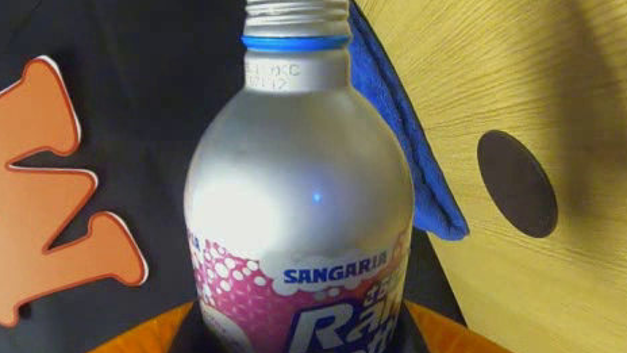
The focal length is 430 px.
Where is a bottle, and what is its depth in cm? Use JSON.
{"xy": [299, 175], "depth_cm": 8.8}
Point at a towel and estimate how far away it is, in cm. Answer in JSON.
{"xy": [437, 219], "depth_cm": 45.7}
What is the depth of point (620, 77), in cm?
15.3
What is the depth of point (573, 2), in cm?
16.1
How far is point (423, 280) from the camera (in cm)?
55.0
